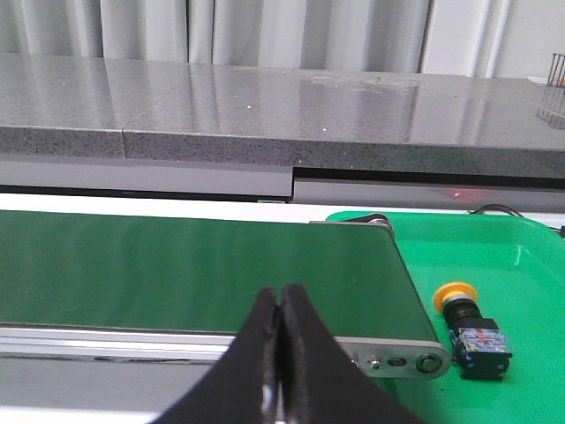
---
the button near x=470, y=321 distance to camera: 34.6 cm
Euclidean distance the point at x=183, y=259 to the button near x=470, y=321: 23.2 cm
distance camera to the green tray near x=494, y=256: 49.9 cm
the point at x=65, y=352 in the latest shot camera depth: 27.2 cm
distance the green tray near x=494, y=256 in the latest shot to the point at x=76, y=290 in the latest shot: 43.2 cm
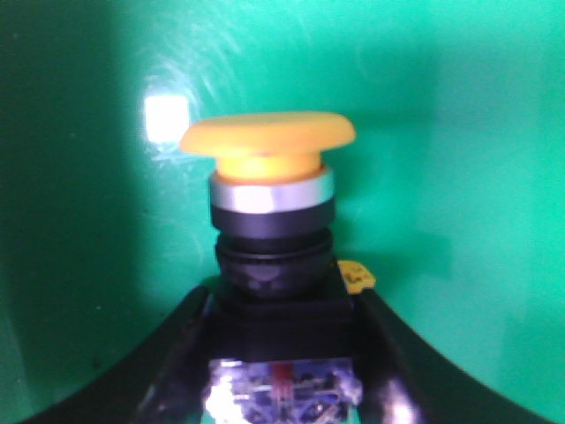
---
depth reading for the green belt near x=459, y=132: 12.7 cm
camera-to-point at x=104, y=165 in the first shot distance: 58.4 cm
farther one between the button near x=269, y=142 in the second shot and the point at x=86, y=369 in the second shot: the point at x=86, y=369 in the second shot
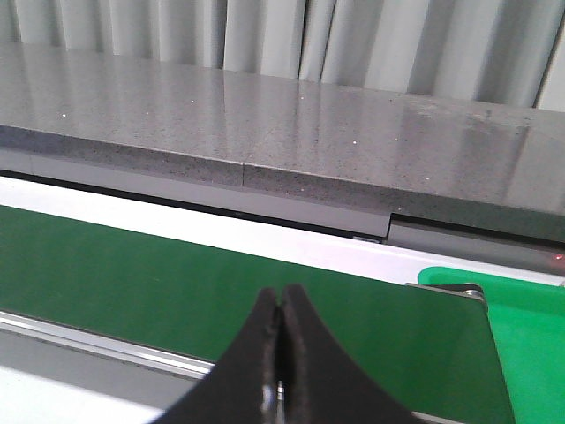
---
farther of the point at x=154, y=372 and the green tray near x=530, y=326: the green tray near x=530, y=326
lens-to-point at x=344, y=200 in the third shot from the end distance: 61.8 cm
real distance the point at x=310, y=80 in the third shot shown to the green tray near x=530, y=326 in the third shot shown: 84.7 cm
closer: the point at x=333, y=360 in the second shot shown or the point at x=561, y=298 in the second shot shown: the point at x=333, y=360 in the second shot shown
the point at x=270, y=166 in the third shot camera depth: 62.8 cm
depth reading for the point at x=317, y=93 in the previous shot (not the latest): 12.0 cm
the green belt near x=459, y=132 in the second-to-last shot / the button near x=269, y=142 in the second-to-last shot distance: 7.0 cm
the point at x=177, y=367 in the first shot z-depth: 28.3 cm
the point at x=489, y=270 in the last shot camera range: 60.2 cm
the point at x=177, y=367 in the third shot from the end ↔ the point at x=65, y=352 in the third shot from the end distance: 6.9 cm
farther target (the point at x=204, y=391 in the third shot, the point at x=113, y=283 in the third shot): the point at x=113, y=283 in the third shot
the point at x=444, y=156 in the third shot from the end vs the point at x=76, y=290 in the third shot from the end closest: the point at x=76, y=290 in the third shot from the end
